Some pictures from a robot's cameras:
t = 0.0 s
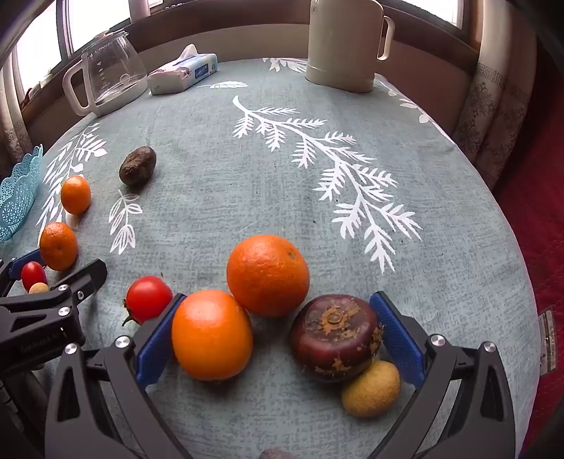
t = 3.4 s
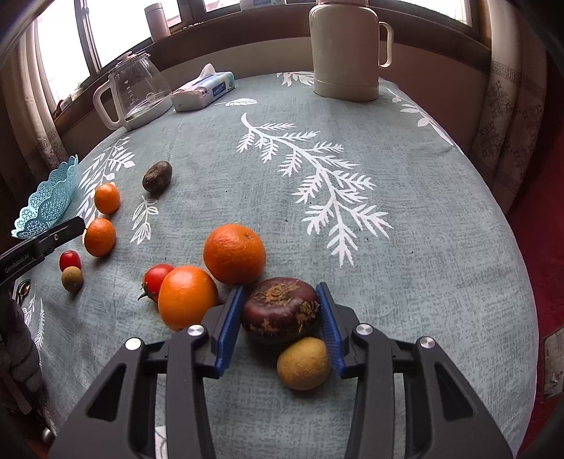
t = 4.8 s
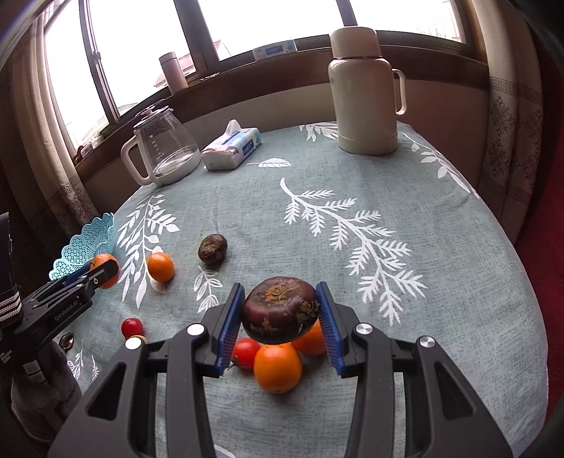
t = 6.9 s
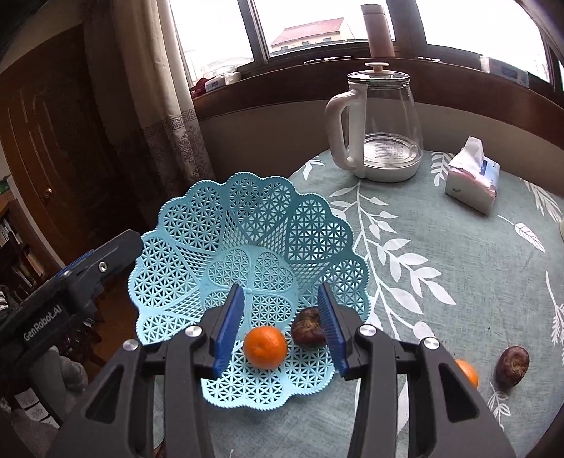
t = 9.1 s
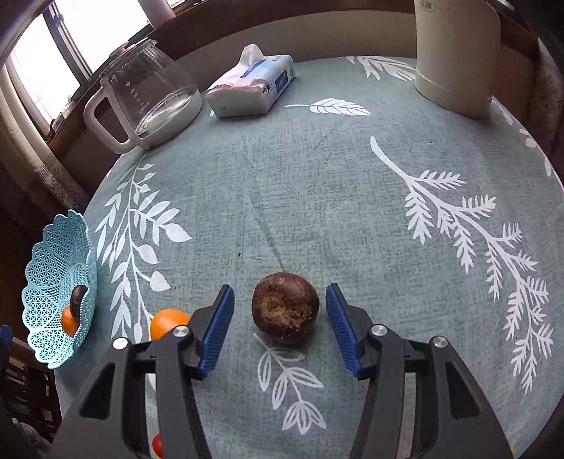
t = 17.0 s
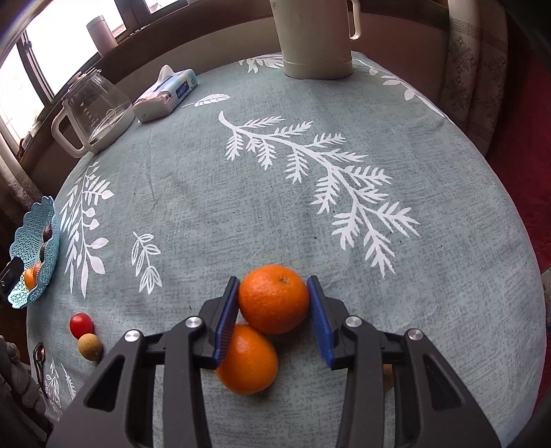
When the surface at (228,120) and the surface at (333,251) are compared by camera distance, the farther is the surface at (228,120).
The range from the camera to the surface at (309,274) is 13.3 cm.
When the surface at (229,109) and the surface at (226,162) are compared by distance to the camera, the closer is the surface at (226,162).
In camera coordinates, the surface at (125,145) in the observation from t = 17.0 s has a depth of 29.7 cm.
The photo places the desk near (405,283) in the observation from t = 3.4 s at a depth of 11.8 cm.
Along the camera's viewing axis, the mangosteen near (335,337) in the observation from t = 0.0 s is 7.6 cm out.
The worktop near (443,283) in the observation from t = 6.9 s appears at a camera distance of 19.1 cm.
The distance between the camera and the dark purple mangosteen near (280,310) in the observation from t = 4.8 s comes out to 9.5 cm.
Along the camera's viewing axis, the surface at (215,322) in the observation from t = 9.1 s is 8.7 cm out.
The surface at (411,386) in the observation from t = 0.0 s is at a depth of 7.6 cm.
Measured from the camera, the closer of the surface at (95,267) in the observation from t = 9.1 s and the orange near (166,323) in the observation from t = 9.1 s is the orange near (166,323) in the observation from t = 9.1 s.
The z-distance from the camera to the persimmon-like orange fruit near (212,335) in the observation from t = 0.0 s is 7.1 cm.
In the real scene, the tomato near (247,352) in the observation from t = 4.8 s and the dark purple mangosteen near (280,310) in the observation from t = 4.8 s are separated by 8.6 cm, point to point.
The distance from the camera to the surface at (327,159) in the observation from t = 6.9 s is 44.8 cm.
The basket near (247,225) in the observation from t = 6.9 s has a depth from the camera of 22.4 cm.
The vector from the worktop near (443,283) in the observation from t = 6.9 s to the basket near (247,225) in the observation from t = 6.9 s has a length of 22.8 cm.
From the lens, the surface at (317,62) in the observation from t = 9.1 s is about 30.6 cm away.
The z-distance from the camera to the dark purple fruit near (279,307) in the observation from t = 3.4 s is 9.8 cm.
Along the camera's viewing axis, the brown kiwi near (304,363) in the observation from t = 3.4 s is 8.5 cm out.
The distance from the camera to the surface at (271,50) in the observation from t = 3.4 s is 45.7 cm.
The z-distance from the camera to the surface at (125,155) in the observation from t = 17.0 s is 27.4 cm.
